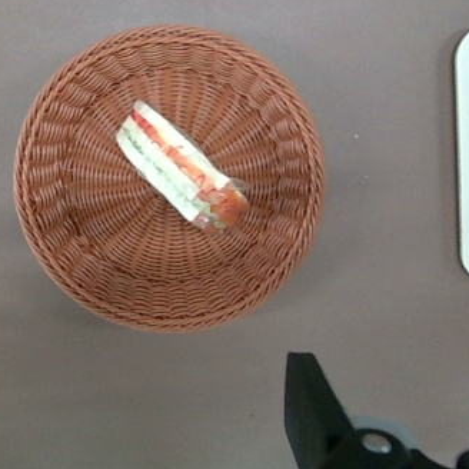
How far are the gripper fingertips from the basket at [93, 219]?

41.6 cm

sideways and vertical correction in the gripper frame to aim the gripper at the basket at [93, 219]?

6.3 cm to the left, 5.3 cm down

